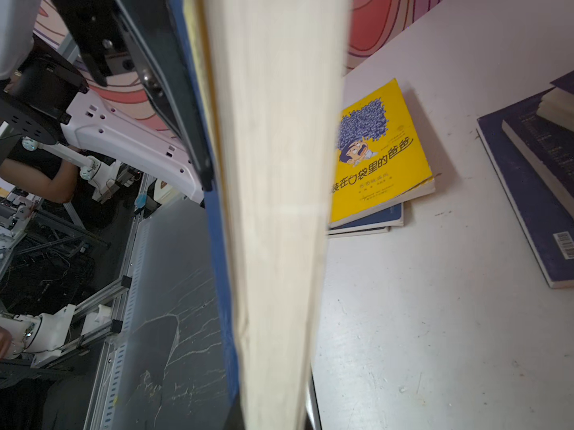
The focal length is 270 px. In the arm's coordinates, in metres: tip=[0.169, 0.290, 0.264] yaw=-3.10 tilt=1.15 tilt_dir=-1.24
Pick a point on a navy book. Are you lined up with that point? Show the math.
Navy book: pixel (571, 262)
Going straight down, the gripper lands at: (407, 418)
Offset right in the picture ≈ 0.170 m
Offset up in the picture ≈ 0.108 m
Picture right, in the arm's axes = (cos(yaw), sin(yaw)) = (cos(-3.10), sin(-3.10)) = (-0.999, -0.042)
Picture up, in the arm's axes = (-sin(yaw), cos(yaw)) = (0.042, -0.999)
Move = offset right × picture right + offset up × picture up = 0.170 × (-0.999, -0.042) + 0.108 × (0.042, -0.999) = (-0.165, -0.115) m
Target = tip + move = (0.169, 0.290) + (-0.165, -0.115) = (0.004, 0.175) m
Length of the move = √((-0.165)² + (-0.115)²) = 0.201 m
Lined up (within 0.02 m)? 0.201 ≥ 0.02, so no
